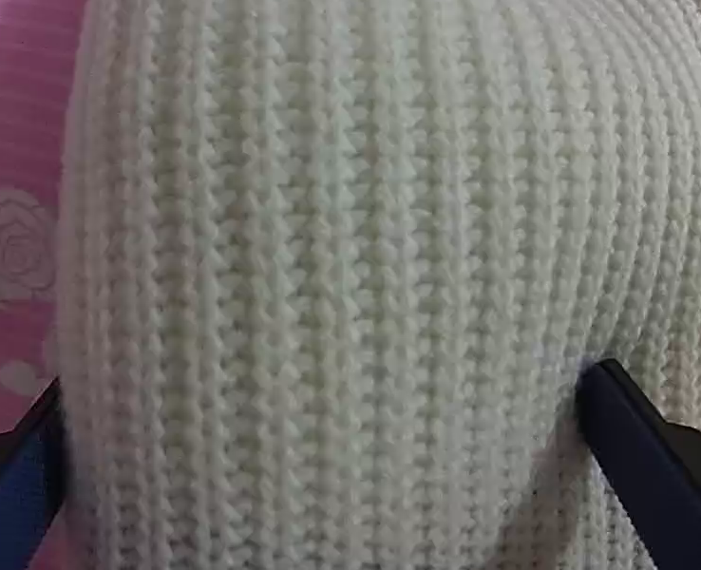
From the camera, how far is the cream knitted sweater at (427, 190)? Answer in a sentence. Answer: The estimated depth of the cream knitted sweater at (427, 190) from the camera is 8.7 cm.
Between the cream knitted sweater at (427, 190) and pixel (235, 12), what's the distance? Answer in a sentence. Answer: A straight line from the cream knitted sweater at (427, 190) to pixel (235, 12) would be 4.0 cm long.
Is pixel (661, 273) less than 6 cm from the camera? Yes or no? Answer: no
Depth to pixel (581, 214), please. Answer in a sentence. Answer: Pixel (581, 214) is at a depth of 9.5 cm.
